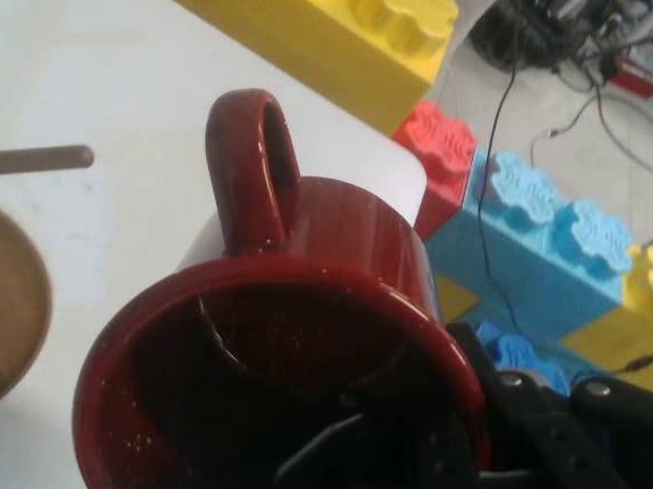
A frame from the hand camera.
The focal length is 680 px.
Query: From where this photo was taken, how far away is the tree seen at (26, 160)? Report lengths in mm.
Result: 269 millimetres
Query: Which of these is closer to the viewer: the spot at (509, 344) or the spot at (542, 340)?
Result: the spot at (509, 344)
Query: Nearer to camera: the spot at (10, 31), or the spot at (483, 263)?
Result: the spot at (10, 31)
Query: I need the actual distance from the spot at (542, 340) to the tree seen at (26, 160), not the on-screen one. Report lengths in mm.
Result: 1021 millimetres
